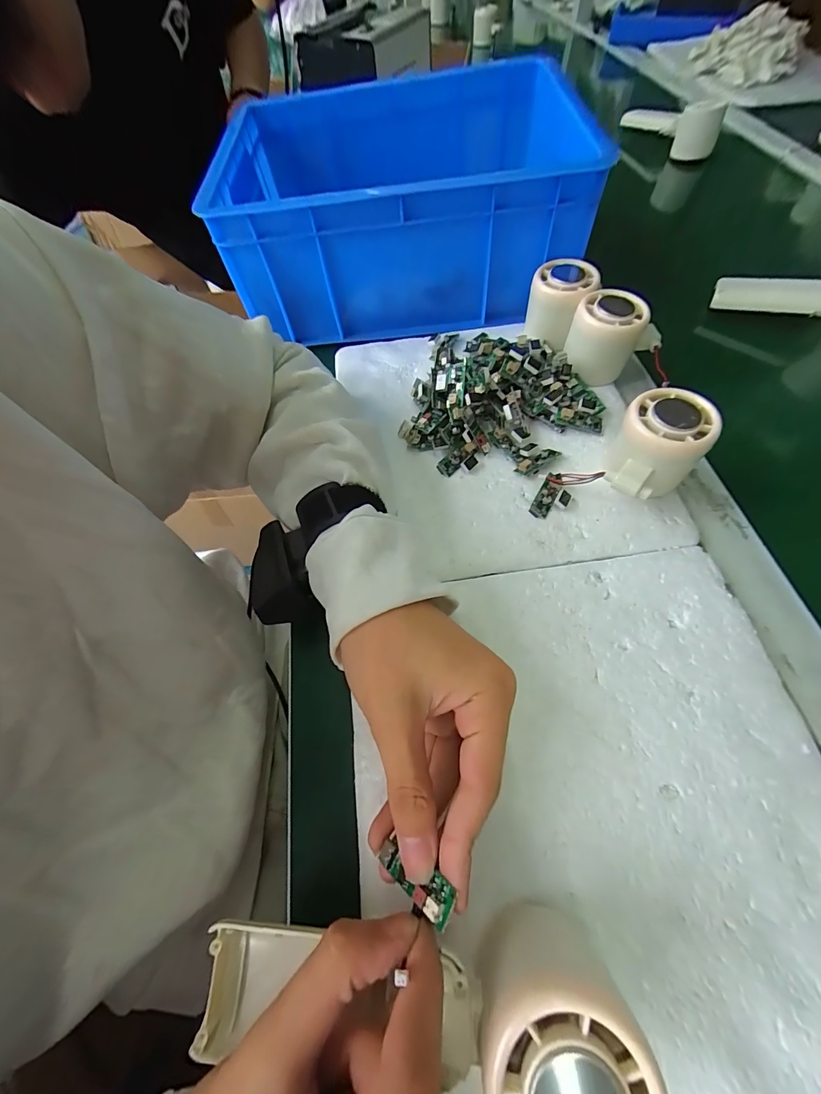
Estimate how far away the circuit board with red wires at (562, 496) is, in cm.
28.5
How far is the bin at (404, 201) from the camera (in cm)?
42.1
